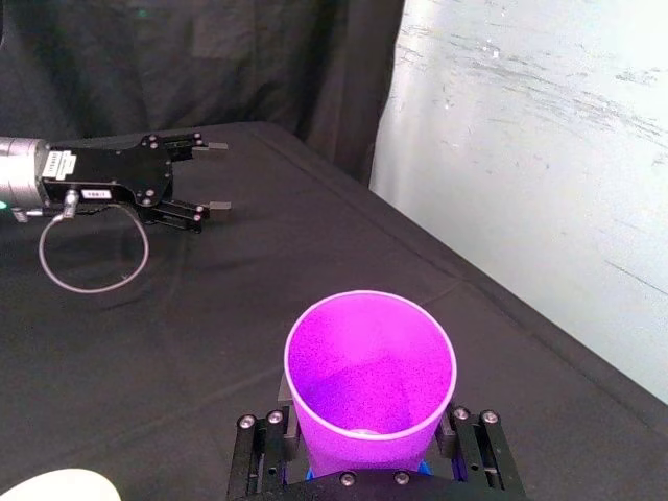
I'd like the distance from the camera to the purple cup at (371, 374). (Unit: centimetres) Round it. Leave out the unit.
18
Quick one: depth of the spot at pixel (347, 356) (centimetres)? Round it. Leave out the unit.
18
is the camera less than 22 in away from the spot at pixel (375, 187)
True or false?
false
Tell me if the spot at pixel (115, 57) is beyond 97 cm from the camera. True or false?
false
